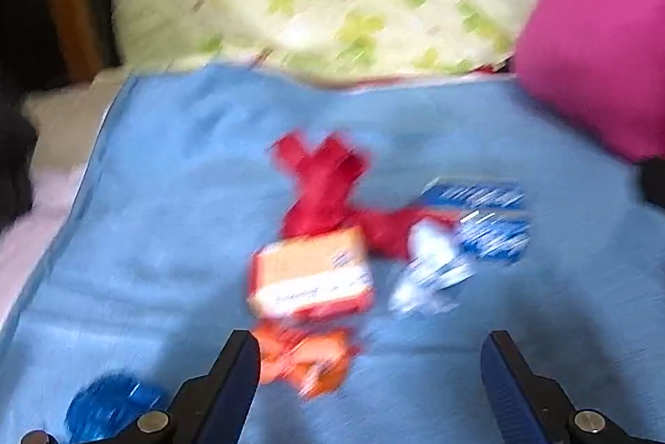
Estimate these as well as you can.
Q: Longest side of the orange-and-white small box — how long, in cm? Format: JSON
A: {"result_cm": 8.8}
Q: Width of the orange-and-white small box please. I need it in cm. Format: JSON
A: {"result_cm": 6.1}
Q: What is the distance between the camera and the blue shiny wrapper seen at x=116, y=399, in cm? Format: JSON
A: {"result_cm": 19.4}
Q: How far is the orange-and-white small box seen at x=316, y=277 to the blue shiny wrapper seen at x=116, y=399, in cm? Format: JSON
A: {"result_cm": 15.7}
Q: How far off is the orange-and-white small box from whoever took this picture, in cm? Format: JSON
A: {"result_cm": 29.4}
